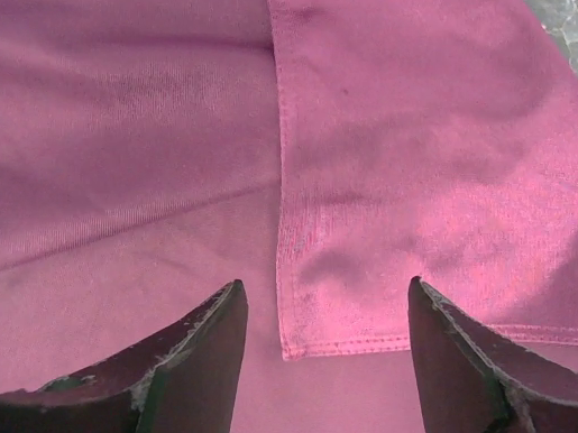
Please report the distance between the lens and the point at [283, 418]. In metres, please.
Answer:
0.206 m
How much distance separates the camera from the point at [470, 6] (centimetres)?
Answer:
17.8 cm
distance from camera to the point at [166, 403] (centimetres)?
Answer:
7.8 cm
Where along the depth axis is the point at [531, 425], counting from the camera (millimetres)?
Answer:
56 mm
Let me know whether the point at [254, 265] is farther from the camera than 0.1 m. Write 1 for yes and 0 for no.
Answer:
1
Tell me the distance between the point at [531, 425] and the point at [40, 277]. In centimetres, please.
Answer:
18.1 cm
